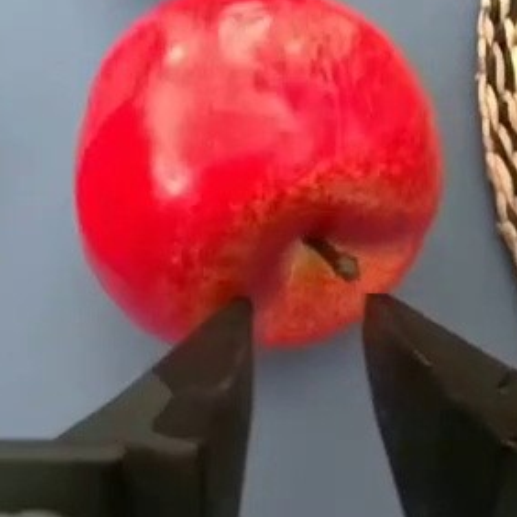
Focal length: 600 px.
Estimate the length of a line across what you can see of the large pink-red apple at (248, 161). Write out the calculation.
Real size ≈ 7.2 cm
Edge pixels: (77, 153), (441, 172)
Size in the image = √((441 − 77)² + (172 − 153)²) = 364 px
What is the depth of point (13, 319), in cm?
16.2
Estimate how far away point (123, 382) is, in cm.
15.3
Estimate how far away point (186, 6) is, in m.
0.114
